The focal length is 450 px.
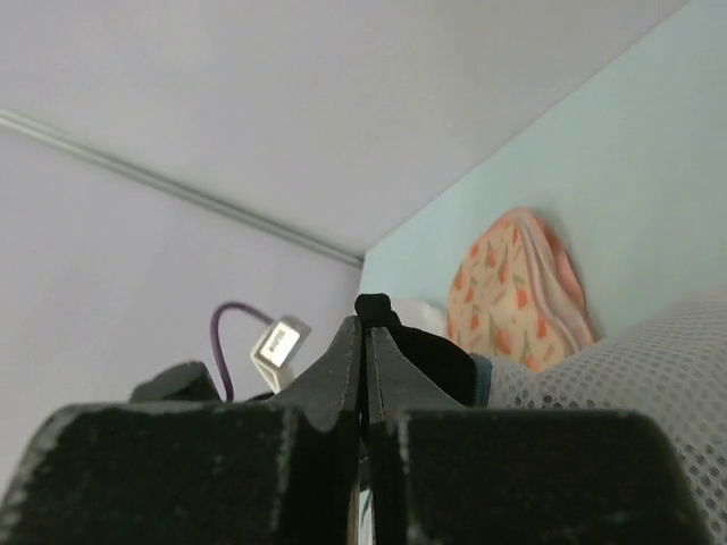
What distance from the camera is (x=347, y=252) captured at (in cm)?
108.5

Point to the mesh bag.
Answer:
[642, 380]

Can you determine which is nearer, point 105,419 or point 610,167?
point 105,419

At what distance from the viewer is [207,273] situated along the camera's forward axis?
0.932 meters

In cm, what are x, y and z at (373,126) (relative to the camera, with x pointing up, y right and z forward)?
(23.5, 0.7, 70.1)

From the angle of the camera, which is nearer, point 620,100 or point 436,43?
point 620,100

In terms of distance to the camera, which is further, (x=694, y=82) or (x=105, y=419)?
(x=694, y=82)

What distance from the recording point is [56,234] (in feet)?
2.705

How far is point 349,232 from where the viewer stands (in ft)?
3.309

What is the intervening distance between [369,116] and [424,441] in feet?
2.301

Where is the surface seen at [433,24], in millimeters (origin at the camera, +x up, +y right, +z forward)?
(303, 78, 531)

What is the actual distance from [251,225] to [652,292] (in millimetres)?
817

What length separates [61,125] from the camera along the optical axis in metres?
0.849

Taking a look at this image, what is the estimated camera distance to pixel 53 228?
82.5 cm

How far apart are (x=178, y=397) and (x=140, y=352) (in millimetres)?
556

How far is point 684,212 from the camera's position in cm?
38.6

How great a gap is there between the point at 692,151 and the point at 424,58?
33.0cm

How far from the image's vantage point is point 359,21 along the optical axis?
0.545 meters
